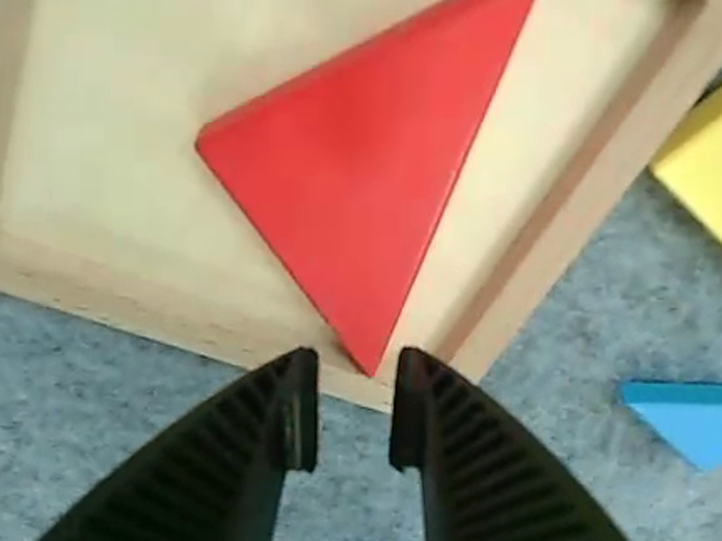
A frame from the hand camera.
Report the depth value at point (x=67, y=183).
About 6.0 inches
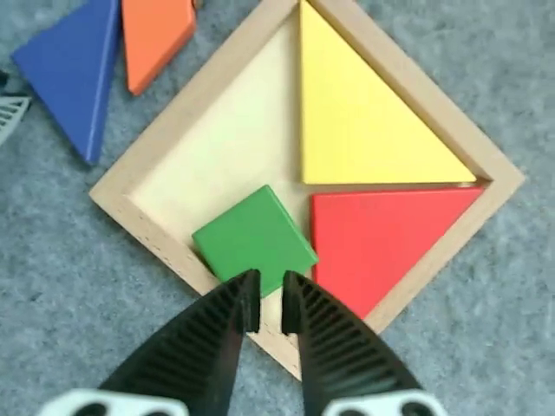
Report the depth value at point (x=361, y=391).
About 3.1 inches
